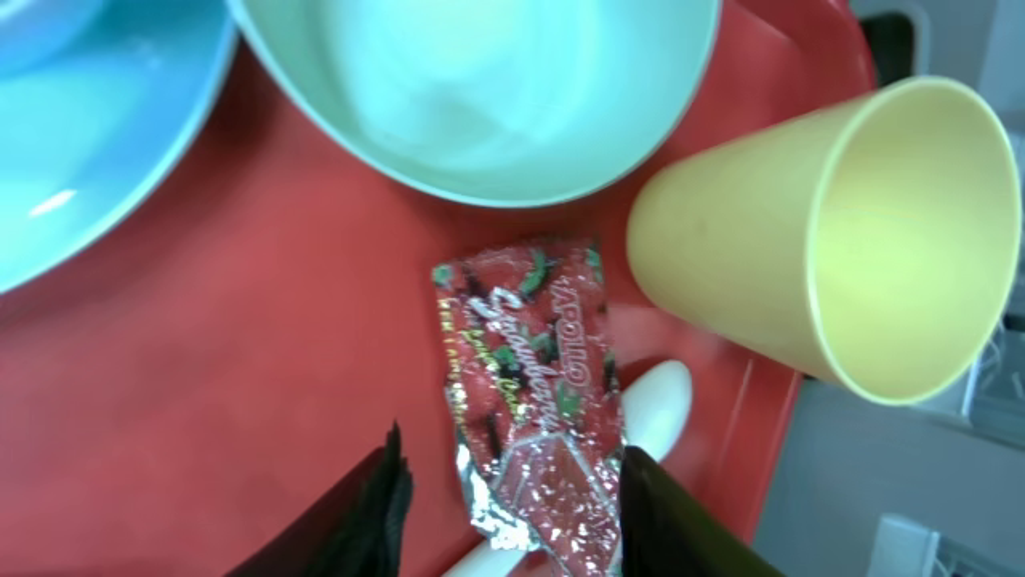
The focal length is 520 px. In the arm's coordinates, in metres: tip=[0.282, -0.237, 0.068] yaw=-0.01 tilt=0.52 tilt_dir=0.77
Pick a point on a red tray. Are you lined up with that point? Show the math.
Red tray: at (221, 350)
Where the gripper would land: (417, 371)
Offset right in the picture ≈ -0.056 m
Offset up in the picture ≈ 0.011 m
Picture right, in the arm's axes = (cos(yaw), sin(yaw)) = (cos(-0.01), sin(-0.01)) = (1.000, -0.010)
Picture up, in the arm's axes = (-sin(yaw), cos(yaw)) = (0.010, 1.000)
Move = offset right × picture right + offset up × picture up = -0.056 × (1.000, -0.010) + 0.011 × (0.010, 1.000) = (-0.056, 0.012) m
New position = tip + move = (0.282, -0.237) + (-0.056, 0.012) = (0.226, -0.225) m
Distance to move = √((-0.056)² + 0.012²) = 0.057 m
Lined up (within 0.02 m)? 0.057 ≥ 0.02, so no
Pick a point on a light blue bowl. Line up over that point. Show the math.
Light blue bowl: at (104, 111)
Where the gripper would land: (417, 371)
Offset right in the picture ≈ -0.079 m
Offset up in the picture ≈ 0.073 m
Picture right, in the arm's axes = (cos(yaw), sin(yaw)) = (cos(-0.01), sin(-0.01)) = (1.000, -0.010)
Picture up, in the arm's axes = (-sin(yaw), cos(yaw)) = (0.010, 1.000)
Move = offset right × picture right + offset up × picture up = -0.079 × (1.000, -0.010) + 0.073 × (0.010, 1.000) = (-0.078, 0.074) m
New position = tip + move = (0.282, -0.237) + (-0.078, 0.074) = (0.204, -0.163) m
Distance to move = √((-0.078)² + 0.074²) = 0.108 m
Lined up before moving (within 0.02 m)? 0.108 ≥ 0.02, so no
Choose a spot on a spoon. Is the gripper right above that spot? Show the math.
Spoon: at (657, 398)
Where the gripper would land: (417, 371)
Offset right in the picture ≈ 0.086 m
Offset up in the picture ≈ -0.015 m
Picture right, in the arm's axes = (cos(yaw), sin(yaw)) = (cos(-0.01), sin(-0.01)) = (1.000, -0.010)
Picture up, in the arm's axes = (-sin(yaw), cos(yaw)) = (0.010, 1.000)
Move = offset right × picture right + offset up × picture up = 0.086 × (1.000, -0.010) + (-0.015) × (0.010, 1.000) = (0.086, -0.016) m
New position = tip + move = (0.282, -0.237) + (0.086, -0.016) = (0.368, -0.253) m
Distance to move = √(0.086² + (-0.016)²) = 0.087 m
Lined up (within 0.02 m)? 0.087 ≥ 0.02, so no
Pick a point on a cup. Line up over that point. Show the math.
Cup: at (791, 241)
Where the gripper would land: (417, 371)
Offset right in the picture ≈ 0.063 m
Offset up in the picture ≈ 0.044 m
Picture right, in the arm's axes = (cos(yaw), sin(yaw)) = (cos(-0.01), sin(-0.01)) = (1.000, -0.010)
Picture up, in the arm's axes = (-sin(yaw), cos(yaw)) = (0.010, 1.000)
Move = offset right × picture right + offset up × picture up = 0.063 × (1.000, -0.010) + 0.044 × (0.010, 1.000) = (0.063, 0.043) m
New position = tip + move = (0.282, -0.237) + (0.063, 0.043) = (0.345, -0.194) m
Distance to move = √(0.063² + 0.043²) = 0.076 m
Lined up before moving (within 0.02 m)? 0.076 ≥ 0.02, so no
